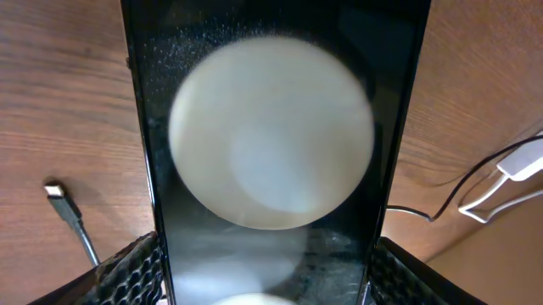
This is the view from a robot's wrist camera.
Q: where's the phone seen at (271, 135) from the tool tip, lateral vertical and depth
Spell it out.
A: right: zero centimetres, then up: four centimetres, then back: zero centimetres
